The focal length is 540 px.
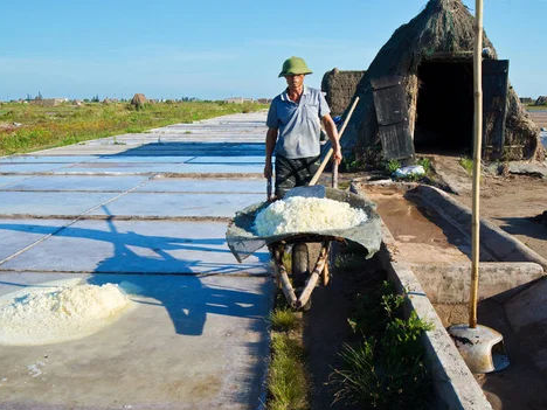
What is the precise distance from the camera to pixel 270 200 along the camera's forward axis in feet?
14.3

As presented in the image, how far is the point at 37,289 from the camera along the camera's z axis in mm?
4234

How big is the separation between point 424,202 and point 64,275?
16.6 ft

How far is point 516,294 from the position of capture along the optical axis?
4155mm

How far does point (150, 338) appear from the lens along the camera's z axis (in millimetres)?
3488

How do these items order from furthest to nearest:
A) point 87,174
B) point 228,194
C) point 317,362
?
point 87,174 > point 228,194 > point 317,362

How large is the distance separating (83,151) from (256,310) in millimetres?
12228

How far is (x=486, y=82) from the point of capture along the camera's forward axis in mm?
10360

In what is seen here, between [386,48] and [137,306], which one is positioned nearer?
[137,306]

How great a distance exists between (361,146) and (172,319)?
26.7 feet

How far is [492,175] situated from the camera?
10.5 m

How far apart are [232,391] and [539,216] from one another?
584 centimetres

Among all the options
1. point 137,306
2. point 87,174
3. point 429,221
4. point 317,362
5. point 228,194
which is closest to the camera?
point 317,362

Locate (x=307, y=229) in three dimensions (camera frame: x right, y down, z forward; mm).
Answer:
(222, 159, 3524)

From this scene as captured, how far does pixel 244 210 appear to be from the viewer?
419 centimetres

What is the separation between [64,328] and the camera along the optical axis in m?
3.58

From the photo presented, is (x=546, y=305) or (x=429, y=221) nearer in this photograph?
(x=546, y=305)

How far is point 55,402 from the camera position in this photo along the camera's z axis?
276 centimetres

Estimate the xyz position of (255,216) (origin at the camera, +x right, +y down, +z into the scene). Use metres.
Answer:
(-0.14, 0.09, 4.18)

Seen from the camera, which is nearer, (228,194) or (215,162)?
(228,194)

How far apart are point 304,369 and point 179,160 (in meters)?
9.75

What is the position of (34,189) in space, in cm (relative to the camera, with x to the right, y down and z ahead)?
(-387, -25, 865)

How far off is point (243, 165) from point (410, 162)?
3392mm
